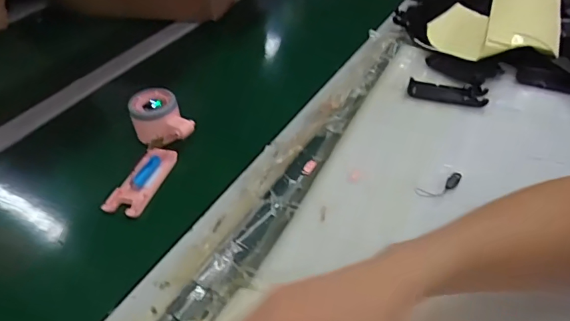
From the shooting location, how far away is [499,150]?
21.26 inches

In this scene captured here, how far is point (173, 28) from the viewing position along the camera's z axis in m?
0.812

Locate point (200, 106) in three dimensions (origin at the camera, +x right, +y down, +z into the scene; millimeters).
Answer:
(-143, -92, 776)

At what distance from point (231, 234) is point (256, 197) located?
5.3 centimetres

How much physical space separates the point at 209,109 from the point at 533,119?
0.488m

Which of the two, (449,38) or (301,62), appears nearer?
(449,38)

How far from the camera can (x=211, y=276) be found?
0.418 metres

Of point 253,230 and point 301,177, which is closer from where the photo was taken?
point 253,230

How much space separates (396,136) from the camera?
56.9cm

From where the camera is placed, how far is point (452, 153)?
0.535 metres

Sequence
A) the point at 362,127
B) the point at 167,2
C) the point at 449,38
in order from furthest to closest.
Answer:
the point at 167,2, the point at 449,38, the point at 362,127

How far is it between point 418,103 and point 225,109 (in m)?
0.334

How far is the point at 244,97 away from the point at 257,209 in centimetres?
38.3

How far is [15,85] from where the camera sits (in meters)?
0.809

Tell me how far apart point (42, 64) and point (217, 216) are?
0.565m

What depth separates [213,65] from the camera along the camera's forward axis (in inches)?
31.92

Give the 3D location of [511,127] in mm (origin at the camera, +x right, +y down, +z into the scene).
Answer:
(283, -41, 570)

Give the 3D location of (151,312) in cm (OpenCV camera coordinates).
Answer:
(-11.6, 13.3, 39.9)

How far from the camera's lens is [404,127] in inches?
22.80

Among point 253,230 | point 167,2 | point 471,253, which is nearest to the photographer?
point 471,253

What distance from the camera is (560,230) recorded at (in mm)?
310

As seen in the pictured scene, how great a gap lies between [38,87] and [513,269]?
2.648 feet
